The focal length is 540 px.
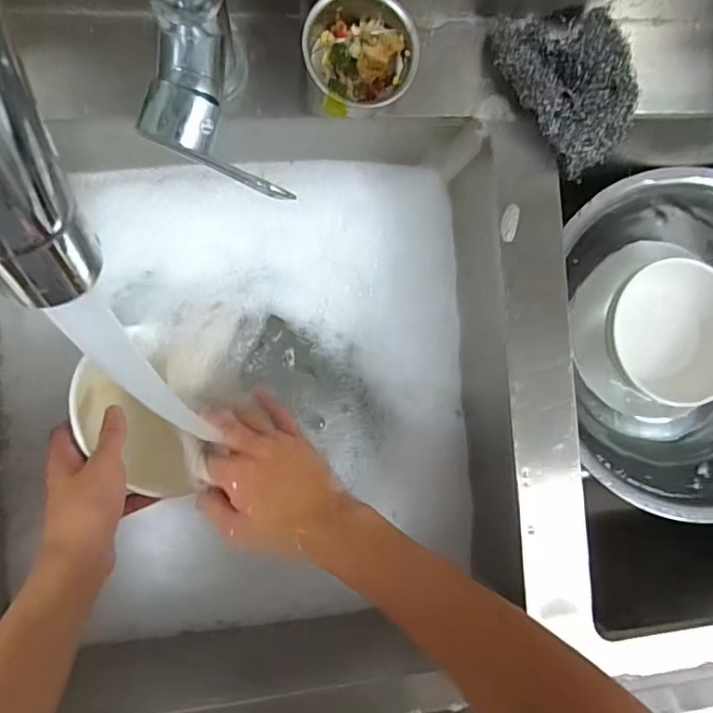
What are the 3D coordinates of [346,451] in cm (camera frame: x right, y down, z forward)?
(-0.9, 8.8, 50.3)

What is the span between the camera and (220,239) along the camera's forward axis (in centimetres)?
48.0

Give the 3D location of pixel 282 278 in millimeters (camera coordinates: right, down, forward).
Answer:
(-66, -69, 487)

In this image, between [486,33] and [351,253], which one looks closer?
[486,33]

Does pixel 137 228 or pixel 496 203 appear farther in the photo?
pixel 137 228

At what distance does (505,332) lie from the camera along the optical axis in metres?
0.40

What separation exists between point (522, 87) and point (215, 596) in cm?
48.4

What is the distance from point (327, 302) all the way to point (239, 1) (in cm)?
23.5

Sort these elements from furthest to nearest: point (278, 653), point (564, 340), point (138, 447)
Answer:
point (138, 447), point (278, 653), point (564, 340)

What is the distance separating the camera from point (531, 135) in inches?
15.67

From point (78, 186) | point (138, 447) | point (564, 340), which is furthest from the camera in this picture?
point (138, 447)

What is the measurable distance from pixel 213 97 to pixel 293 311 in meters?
0.21

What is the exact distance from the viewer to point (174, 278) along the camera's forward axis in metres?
0.49

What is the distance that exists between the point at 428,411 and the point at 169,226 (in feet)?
0.94

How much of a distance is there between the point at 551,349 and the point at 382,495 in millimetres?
210

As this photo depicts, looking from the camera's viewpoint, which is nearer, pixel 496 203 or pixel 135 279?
pixel 496 203

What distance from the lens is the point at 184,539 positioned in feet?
1.60

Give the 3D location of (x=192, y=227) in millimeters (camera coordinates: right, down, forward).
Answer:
(-144, -113, 478)

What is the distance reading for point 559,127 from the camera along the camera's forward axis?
14.94 inches

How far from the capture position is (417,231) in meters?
0.49

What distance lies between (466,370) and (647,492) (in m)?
0.24

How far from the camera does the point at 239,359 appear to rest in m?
0.50

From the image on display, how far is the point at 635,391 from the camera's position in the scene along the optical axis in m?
0.56
